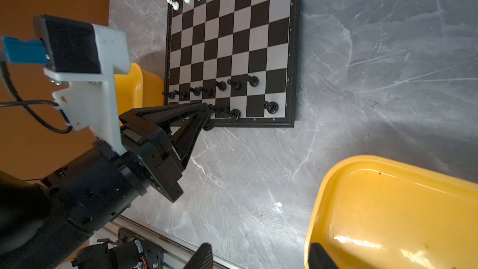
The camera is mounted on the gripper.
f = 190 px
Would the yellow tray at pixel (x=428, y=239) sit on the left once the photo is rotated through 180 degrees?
yes
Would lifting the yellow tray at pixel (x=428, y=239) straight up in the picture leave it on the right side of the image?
yes
